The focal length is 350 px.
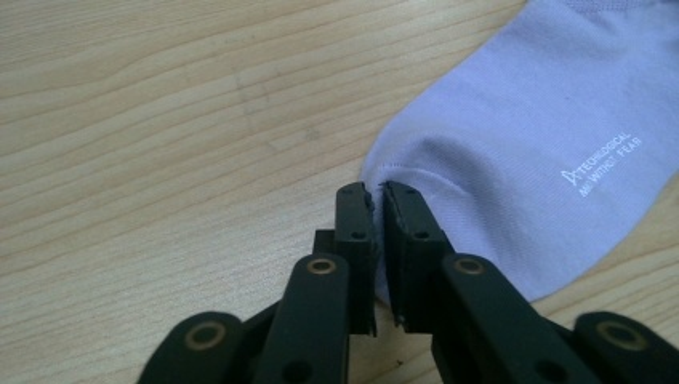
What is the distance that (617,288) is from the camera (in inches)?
4.33

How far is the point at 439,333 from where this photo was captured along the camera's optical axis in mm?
72

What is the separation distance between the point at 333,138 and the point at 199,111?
2.08 inches

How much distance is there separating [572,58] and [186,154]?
153mm

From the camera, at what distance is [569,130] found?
0.419 feet

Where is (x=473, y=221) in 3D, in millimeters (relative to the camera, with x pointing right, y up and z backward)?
(36, -8, -94)

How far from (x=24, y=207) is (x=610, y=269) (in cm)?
19.7

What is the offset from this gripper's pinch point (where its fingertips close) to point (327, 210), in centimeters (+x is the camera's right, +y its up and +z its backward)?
(-1.4, 0.1, -0.5)

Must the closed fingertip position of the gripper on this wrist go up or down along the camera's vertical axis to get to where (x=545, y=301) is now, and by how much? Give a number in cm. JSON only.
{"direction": "down", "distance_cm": 2.2}

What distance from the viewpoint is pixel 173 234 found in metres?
0.12

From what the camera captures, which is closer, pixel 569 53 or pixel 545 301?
pixel 545 301

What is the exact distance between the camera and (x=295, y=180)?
123 millimetres

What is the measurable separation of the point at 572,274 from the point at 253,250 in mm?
98

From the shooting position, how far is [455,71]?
13.7cm

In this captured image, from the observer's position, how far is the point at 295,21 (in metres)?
0.15

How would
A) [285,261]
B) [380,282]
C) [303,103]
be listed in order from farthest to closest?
[303,103] → [285,261] → [380,282]

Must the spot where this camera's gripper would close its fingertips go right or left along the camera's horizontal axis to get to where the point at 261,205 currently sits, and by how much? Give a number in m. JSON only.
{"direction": "left", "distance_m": 0.036}

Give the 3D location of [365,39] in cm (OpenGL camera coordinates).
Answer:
(1.1, 6.5, -14.6)

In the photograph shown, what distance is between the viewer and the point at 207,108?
13.3 centimetres

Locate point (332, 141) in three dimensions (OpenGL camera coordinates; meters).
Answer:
(-0.003, 0.019, -0.128)

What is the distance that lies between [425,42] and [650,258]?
11.3 centimetres

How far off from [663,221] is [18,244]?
217mm

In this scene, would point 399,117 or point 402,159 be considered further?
point 399,117

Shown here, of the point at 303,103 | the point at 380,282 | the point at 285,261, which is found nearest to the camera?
the point at 380,282

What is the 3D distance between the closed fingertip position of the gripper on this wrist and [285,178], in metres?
0.03

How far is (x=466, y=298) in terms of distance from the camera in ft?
0.20
